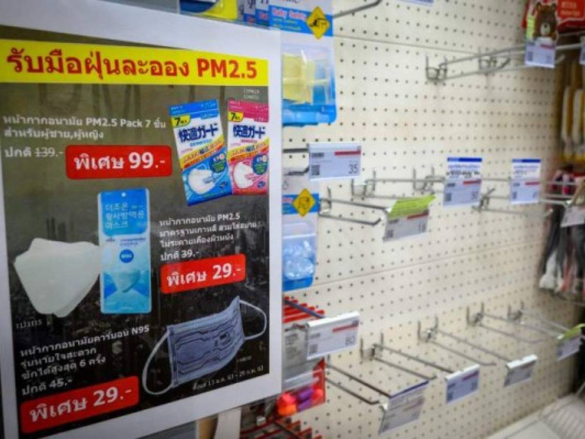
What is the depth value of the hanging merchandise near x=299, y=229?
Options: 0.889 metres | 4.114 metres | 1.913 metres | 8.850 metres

0.889 metres

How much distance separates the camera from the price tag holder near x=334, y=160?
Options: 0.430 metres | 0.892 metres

0.892 metres

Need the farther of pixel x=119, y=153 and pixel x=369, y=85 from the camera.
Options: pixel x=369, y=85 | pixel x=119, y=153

pixel x=369, y=85

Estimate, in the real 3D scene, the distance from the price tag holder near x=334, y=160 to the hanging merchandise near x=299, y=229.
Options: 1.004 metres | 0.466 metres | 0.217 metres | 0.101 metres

0.101 metres

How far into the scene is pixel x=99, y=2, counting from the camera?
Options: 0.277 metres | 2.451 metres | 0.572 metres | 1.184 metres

0.572 metres

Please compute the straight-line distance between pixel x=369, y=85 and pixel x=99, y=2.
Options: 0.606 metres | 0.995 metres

0.606 metres

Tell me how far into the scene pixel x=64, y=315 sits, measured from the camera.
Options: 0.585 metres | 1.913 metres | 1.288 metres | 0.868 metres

0.585 metres

